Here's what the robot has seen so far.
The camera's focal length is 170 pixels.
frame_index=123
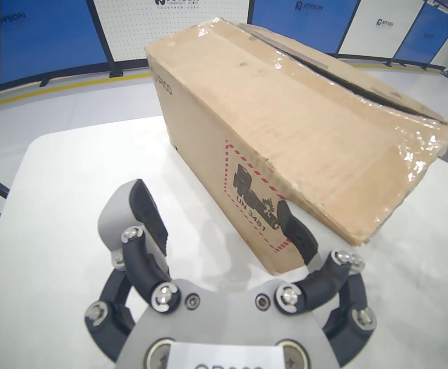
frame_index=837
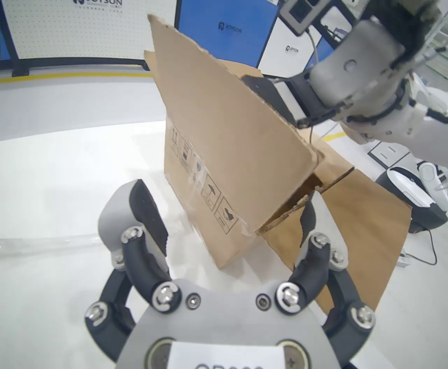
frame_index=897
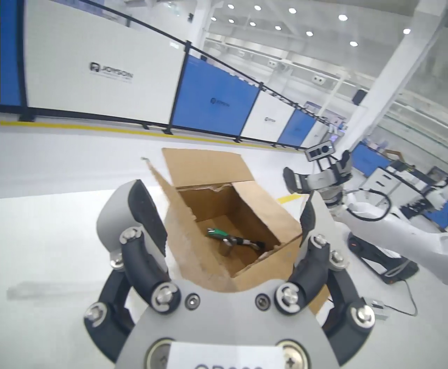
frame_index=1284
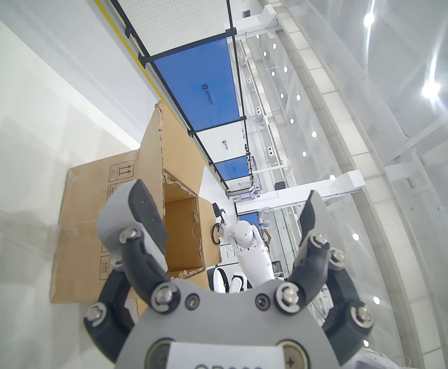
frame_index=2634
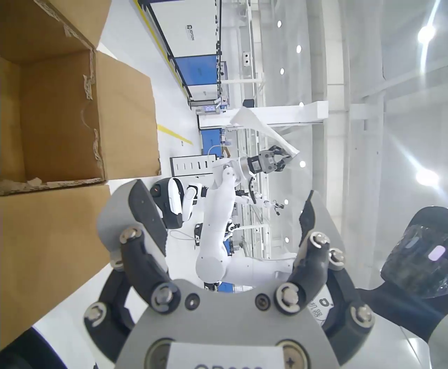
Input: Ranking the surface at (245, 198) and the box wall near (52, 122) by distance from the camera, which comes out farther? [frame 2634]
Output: The surface at (245, 198)
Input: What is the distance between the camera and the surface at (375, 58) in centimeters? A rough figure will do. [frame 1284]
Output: 444 centimeters
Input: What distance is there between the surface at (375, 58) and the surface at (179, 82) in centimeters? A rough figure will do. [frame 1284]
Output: 589 centimeters
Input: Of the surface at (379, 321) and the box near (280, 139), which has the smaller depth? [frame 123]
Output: The box near (280, 139)
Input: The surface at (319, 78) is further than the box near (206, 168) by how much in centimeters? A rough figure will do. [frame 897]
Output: 514 centimeters
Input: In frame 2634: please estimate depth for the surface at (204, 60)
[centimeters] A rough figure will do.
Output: 360 centimeters
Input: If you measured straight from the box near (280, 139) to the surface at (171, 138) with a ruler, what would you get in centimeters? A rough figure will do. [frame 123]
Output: 24 centimeters
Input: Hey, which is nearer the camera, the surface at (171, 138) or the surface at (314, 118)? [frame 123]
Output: The surface at (314, 118)
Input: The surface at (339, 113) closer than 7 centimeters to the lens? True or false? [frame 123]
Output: False
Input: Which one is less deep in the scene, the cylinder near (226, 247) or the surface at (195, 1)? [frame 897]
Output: The cylinder near (226, 247)
